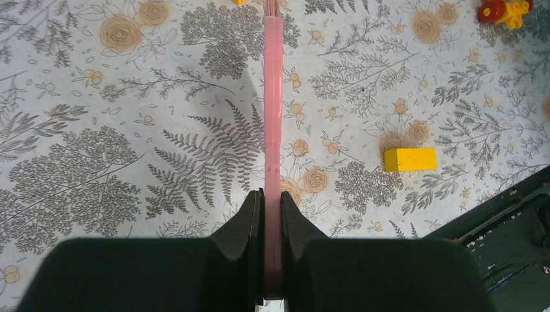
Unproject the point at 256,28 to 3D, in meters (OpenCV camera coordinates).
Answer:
(-0.023, -0.148, 0.316)

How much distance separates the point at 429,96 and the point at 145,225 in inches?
14.21

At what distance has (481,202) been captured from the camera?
350 mm

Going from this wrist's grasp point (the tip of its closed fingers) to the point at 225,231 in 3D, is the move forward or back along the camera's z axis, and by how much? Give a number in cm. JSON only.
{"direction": "back", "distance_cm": 6.0}

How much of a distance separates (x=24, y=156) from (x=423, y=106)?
433 millimetres

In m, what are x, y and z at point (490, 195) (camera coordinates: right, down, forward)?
(0.275, 0.046, 0.354)

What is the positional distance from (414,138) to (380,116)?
0.052m

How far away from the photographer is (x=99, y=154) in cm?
27.0

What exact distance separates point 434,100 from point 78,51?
0.407 m

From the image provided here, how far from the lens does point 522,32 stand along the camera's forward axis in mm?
392

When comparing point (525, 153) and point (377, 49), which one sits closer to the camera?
point (377, 49)

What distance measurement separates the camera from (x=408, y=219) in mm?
328

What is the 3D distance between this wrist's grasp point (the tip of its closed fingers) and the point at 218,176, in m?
0.152

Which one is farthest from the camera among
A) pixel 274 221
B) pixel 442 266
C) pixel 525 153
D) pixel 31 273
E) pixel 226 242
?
pixel 525 153

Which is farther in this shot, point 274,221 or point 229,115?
point 229,115

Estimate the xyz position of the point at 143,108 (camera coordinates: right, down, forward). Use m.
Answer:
(-0.135, -0.051, 0.282)

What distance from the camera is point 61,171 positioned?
0.262m

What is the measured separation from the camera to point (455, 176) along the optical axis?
1.136ft

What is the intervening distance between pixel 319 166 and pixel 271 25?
0.188m

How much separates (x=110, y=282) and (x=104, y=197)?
0.278 m

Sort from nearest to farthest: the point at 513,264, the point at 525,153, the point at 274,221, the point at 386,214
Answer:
the point at 274,221
the point at 386,214
the point at 513,264
the point at 525,153

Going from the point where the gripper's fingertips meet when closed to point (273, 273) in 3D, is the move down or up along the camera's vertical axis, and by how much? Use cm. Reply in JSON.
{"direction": "down", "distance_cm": 2.5}

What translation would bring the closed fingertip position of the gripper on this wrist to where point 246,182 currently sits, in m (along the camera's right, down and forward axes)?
(-0.029, 0.006, 0.146)

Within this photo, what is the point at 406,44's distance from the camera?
1.155ft

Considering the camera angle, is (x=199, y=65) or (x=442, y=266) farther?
(x=199, y=65)

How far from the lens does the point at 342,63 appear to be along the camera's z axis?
0.332m

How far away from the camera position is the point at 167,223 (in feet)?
0.903
